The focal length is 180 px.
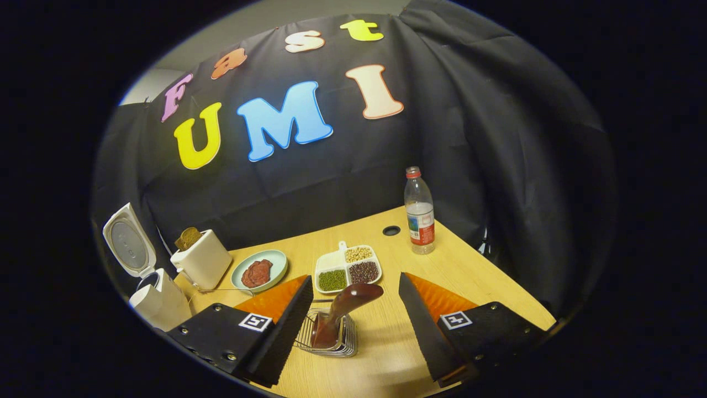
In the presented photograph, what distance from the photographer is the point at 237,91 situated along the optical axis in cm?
47.9

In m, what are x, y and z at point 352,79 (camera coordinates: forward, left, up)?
(0.515, 0.010, 0.522)

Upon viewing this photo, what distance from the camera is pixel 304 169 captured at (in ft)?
2.02

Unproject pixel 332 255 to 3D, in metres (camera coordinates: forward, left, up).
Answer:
(0.449, 0.060, -0.163)

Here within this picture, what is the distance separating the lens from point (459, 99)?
45.8cm

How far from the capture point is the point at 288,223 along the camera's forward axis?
26.78 inches

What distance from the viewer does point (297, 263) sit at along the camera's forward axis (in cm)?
46.4

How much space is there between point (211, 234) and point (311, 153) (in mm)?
499

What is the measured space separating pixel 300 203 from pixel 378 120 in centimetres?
45.5

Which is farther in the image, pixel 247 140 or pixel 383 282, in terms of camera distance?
pixel 247 140

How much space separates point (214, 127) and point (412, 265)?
0.91 m

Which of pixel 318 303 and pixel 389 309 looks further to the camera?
pixel 318 303

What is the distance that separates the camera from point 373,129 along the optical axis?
58.4 cm

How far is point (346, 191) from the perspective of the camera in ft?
2.14

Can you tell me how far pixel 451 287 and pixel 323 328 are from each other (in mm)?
232

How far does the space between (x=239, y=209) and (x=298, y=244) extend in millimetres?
330

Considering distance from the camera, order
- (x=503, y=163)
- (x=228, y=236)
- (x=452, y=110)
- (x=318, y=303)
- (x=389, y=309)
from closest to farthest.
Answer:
1. (x=389, y=309)
2. (x=318, y=303)
3. (x=503, y=163)
4. (x=452, y=110)
5. (x=228, y=236)

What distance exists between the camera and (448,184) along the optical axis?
592 millimetres

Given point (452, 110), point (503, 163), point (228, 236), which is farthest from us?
point (228, 236)

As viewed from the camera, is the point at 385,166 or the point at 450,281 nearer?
the point at 450,281

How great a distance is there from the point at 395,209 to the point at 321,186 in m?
0.29

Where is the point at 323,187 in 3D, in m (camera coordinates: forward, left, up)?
(0.642, 0.115, 0.058)

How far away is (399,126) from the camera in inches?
22.89
